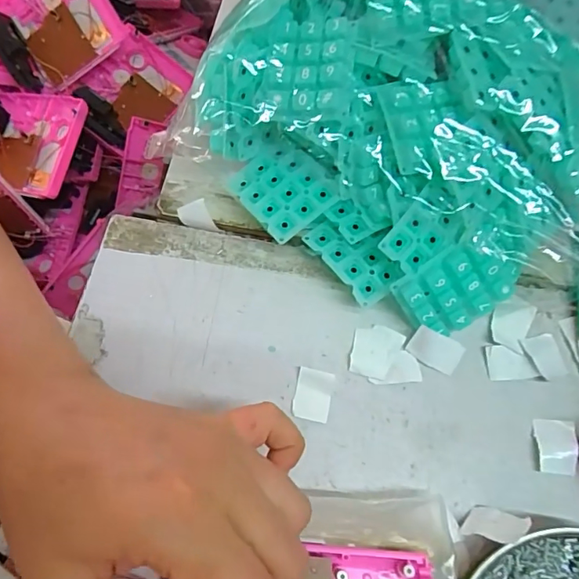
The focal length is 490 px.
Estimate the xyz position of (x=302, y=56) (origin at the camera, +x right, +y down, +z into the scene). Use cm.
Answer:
(0.6, -12.9, 27.5)

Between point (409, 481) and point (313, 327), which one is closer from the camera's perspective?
point (409, 481)

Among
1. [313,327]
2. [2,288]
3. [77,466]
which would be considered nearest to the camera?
[77,466]

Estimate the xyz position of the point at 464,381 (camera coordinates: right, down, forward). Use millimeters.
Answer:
(99, 54, 296)

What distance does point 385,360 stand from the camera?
0.966 ft

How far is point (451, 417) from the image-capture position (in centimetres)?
28.7

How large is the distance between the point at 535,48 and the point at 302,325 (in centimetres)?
19.4

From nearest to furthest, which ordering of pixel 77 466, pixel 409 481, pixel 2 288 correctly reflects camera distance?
pixel 77 466, pixel 2 288, pixel 409 481

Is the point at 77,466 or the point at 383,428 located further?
the point at 383,428

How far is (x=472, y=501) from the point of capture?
0.881 ft

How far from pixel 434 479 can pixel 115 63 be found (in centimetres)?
67.6

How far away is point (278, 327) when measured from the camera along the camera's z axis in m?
0.301

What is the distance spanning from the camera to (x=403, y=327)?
0.308 m

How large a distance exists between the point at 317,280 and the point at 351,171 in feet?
0.229

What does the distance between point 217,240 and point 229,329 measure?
0.210ft

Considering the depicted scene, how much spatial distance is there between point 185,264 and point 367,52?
0.535 ft

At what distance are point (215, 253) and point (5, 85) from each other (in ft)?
1.709

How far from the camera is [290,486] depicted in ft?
0.660

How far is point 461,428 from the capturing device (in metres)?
0.285

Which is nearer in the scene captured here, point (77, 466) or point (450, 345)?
point (77, 466)

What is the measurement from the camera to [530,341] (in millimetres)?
308

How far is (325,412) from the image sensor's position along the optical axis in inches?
11.04

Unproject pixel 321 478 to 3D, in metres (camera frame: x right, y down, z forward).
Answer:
(0.016, 0.102, 0.267)
